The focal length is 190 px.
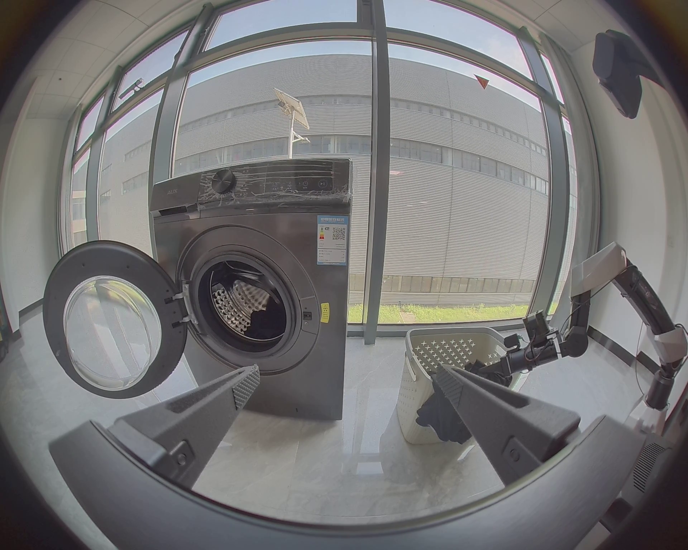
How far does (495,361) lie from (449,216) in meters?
0.82

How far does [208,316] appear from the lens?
0.50 meters

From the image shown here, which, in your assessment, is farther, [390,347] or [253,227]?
[390,347]

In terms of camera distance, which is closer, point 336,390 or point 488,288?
point 336,390

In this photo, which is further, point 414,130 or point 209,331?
point 414,130

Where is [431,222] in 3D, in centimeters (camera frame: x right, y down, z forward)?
(51.9, -30.6, 101.4)

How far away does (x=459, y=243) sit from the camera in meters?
1.05

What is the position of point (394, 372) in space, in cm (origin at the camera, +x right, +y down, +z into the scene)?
(25.4, 49.5, 85.4)

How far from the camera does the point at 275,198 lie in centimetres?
37.1

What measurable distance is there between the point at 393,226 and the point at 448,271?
0.47 metres

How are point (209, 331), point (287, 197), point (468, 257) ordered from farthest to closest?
1. point (468, 257)
2. point (209, 331)
3. point (287, 197)

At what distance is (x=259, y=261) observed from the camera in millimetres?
426

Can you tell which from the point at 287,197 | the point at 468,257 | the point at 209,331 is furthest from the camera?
the point at 468,257

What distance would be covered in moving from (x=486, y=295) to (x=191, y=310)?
5.445 feet

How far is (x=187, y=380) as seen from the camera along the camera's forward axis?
65.7 centimetres

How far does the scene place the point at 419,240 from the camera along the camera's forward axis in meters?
1.05

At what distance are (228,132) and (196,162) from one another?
0.986 ft

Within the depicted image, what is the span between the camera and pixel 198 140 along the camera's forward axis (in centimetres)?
88.3

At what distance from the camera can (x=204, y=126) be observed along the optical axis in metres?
0.86

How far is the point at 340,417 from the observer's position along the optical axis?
1.904 feet

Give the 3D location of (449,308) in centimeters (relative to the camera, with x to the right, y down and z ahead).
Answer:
(73.0, 23.8, 117.7)

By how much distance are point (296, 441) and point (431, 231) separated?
1205 millimetres

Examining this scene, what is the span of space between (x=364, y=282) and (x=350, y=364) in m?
0.47
